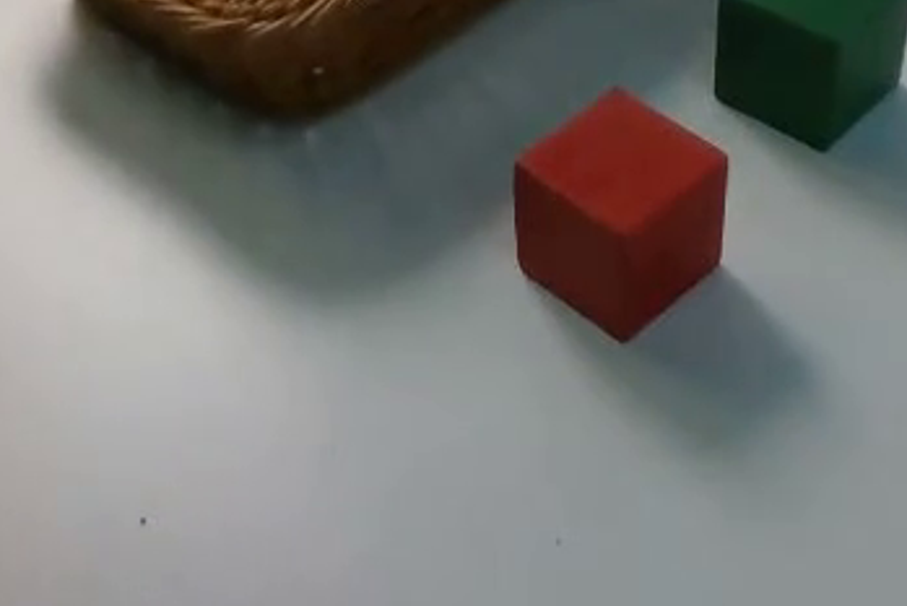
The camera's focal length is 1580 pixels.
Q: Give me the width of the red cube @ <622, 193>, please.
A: 3 in
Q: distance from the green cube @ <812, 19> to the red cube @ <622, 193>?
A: 4 in
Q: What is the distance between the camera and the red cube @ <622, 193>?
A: 19 in
